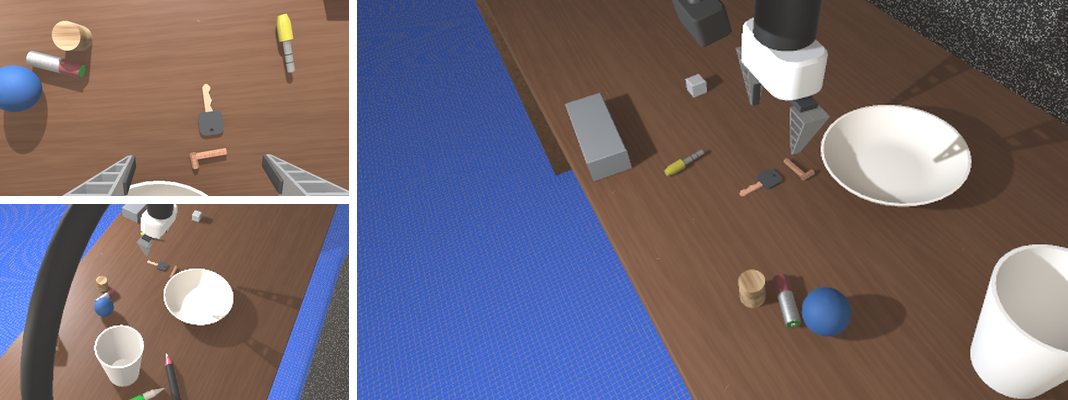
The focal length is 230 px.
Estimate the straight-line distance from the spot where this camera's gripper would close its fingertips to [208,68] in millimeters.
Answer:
110

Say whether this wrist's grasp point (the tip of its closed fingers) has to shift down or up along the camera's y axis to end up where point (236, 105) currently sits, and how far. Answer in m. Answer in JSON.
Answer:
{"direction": "up", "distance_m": 0.030}

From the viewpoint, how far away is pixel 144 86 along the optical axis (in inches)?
9.10

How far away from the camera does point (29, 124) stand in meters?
0.241

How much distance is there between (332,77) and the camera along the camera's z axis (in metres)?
0.225

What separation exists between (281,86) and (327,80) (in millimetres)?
44

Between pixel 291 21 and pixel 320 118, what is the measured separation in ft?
0.329

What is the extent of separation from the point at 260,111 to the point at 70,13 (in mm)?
206

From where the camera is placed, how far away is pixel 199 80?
22.9 cm

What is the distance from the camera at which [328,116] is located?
0.232 m

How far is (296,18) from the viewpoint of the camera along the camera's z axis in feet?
0.711

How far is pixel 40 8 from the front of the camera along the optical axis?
220 mm

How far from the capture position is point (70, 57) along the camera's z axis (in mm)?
228

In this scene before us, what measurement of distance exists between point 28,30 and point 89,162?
5.65 inches

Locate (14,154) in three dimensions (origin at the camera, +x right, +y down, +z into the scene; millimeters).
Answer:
(-169, 60, 247)

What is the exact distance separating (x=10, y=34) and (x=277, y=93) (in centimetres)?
26.5

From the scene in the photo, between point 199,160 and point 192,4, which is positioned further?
point 199,160

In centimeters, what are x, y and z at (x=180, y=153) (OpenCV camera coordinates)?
(0.6, 5.7, 24.3)

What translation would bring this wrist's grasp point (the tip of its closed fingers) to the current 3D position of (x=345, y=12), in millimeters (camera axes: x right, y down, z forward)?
(143, -117, 74)

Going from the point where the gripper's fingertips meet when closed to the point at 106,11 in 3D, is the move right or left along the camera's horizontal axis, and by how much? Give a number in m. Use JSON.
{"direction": "left", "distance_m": 0.079}

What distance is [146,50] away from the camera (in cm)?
22.5

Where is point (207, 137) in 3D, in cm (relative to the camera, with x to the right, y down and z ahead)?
(3.3, 4.0, 23.9)

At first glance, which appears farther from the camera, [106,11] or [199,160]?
[199,160]

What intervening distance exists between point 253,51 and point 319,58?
63 mm
